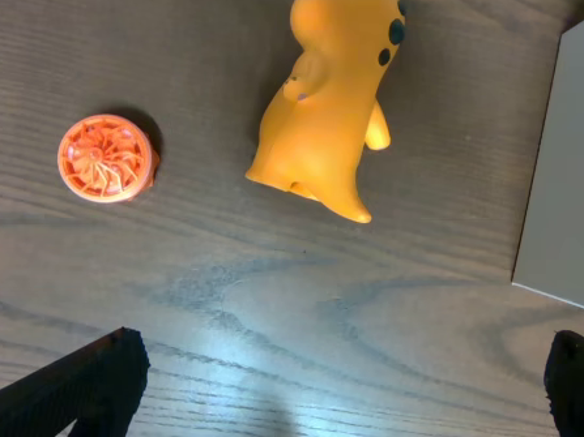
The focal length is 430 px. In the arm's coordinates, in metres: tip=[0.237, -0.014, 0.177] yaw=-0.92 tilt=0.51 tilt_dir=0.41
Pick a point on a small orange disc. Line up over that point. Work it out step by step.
Small orange disc: at (109, 161)
Where the gripper would land: (301, 264)
Offset right in the image ≈ -0.114 m
Offset up in the image ≈ 0.062 m
Image right, in the arm's axes = (cos(yaw), sin(yaw)) = (cos(-0.92), sin(-0.92)) = (0.606, -0.796)
Image up, in the arm's axes = (-sin(yaw), cos(yaw)) = (0.796, 0.606)
Move = offset right × image right + offset up × image up = -0.114 × (0.606, -0.796) + 0.062 × (0.796, 0.606) = (-0.020, 0.128) m
New position = tip + move = (0.237, -0.014) + (-0.020, 0.128) = (0.217, 0.114) m
Length of the move = √((-0.020)² + 0.128²) = 0.130 m
Lined up before moving (within 0.02 m)? 0.130 ≥ 0.02, so no
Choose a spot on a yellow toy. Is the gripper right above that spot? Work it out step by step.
Yellow toy: at (324, 115)
Where the gripper would land: (301, 264)
Offset right in the image ≈ 0.007 m
Offset up in the image ≈ 0.084 m
Image right, in the arm's axes = (cos(yaw), sin(yaw)) = (cos(-0.92), sin(-0.92)) = (0.606, -0.796)
Image up, in the arm's axes = (-sin(yaw), cos(yaw)) = (0.796, 0.606)
Move = offset right × image right + offset up × image up = 0.007 × (0.606, -0.796) + 0.084 × (0.796, 0.606) = (0.071, 0.045) m
New position = tip + move = (0.237, -0.014) + (0.071, 0.045) = (0.308, 0.031) m
Length of the move = √(0.071² + 0.045²) = 0.084 m
Lined up (within 0.02 m)? 0.084 ≥ 0.02, so no
